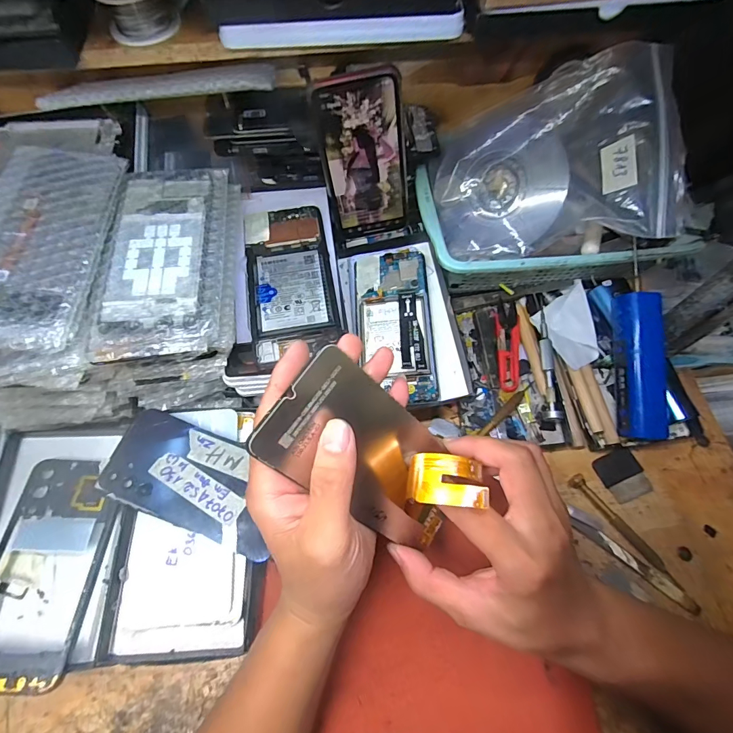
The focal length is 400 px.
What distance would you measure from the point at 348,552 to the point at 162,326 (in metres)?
0.20

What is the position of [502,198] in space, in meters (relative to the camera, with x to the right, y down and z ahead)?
(0.130, -0.162, 0.380)

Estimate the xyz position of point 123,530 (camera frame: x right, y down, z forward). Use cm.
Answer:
(-19.9, 13.4, 32.4)

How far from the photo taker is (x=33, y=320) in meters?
0.28

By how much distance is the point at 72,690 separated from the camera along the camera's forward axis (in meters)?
0.30

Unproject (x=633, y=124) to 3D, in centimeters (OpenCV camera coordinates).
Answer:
(20.4, -18.5, 30.2)

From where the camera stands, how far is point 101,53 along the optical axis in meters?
0.30

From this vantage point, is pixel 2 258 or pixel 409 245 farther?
pixel 409 245

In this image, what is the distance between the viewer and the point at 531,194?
368 millimetres

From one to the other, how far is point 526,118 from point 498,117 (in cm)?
3.5

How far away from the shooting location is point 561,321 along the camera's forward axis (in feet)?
1.33

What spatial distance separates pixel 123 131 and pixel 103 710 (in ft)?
1.55

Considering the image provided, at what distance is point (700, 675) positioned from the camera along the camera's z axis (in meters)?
0.24

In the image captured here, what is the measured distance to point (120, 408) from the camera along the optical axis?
1.201 feet

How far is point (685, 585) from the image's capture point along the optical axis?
320mm

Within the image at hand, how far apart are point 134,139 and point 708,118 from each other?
74.0 centimetres

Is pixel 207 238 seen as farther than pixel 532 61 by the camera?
No

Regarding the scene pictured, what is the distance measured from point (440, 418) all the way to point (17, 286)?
354 mm

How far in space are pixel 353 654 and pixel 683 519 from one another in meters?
0.30

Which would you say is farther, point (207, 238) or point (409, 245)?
point (409, 245)

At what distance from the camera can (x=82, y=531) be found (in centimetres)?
31.9
